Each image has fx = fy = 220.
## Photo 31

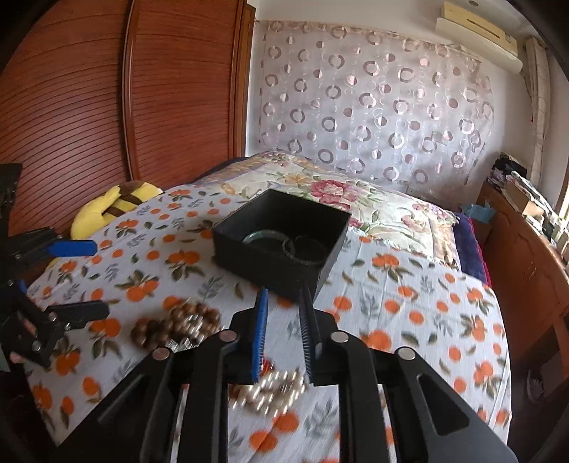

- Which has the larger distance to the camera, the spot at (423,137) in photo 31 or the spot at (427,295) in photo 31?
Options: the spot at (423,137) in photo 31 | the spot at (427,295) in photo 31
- the spot at (423,137) in photo 31
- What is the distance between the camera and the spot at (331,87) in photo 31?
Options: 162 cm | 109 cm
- 162 cm
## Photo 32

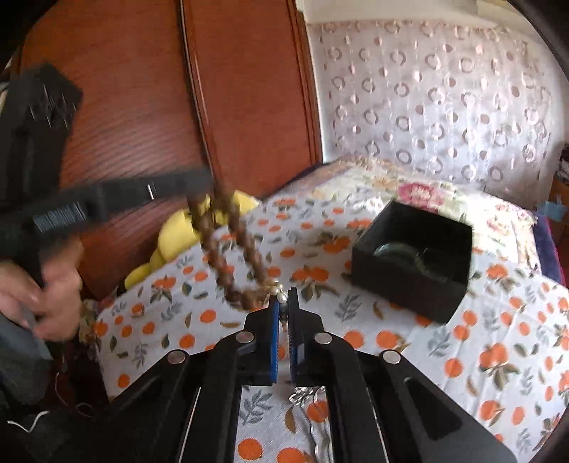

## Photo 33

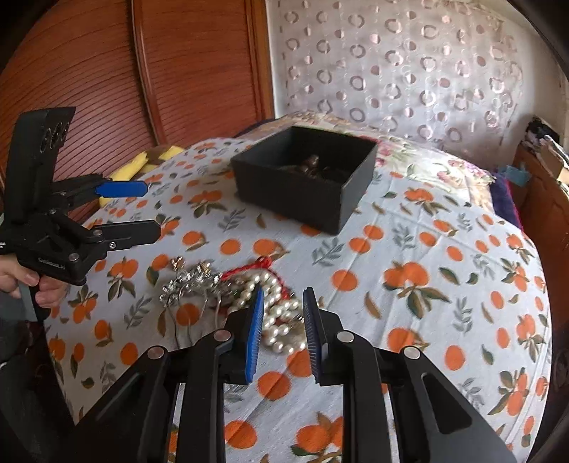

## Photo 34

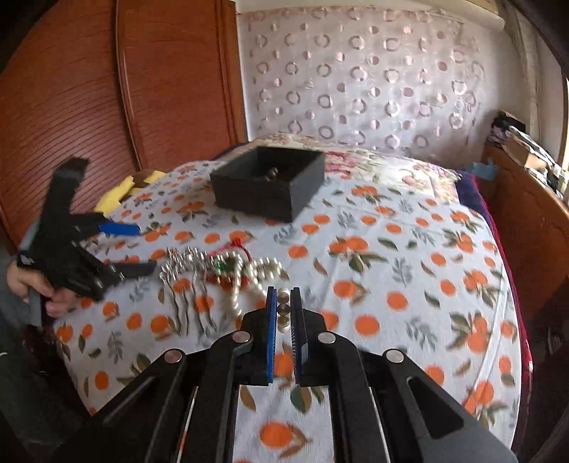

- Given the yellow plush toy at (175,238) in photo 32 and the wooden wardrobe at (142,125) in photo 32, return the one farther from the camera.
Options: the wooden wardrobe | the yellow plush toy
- the wooden wardrobe
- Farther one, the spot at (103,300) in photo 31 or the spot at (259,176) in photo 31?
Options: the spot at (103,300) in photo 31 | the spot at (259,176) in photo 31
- the spot at (259,176) in photo 31
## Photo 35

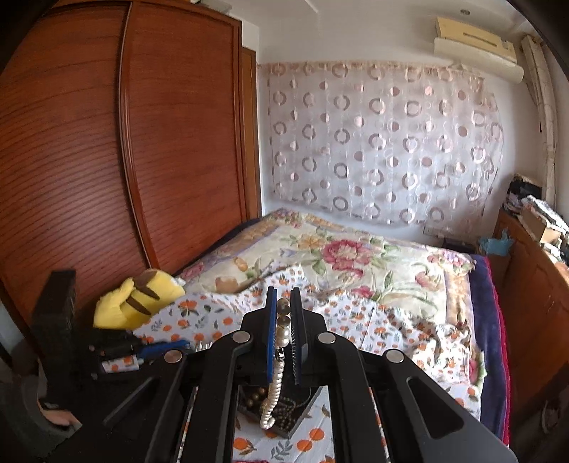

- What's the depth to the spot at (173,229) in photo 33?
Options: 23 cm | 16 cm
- 23 cm
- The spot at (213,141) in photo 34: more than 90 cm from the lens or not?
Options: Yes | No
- Yes
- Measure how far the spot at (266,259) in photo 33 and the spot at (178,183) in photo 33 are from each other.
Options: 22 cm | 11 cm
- 22 cm
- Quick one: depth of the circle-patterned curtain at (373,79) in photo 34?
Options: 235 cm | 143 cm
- 143 cm
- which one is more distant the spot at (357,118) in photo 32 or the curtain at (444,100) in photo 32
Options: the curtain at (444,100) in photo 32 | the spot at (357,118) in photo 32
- the spot at (357,118) in photo 32
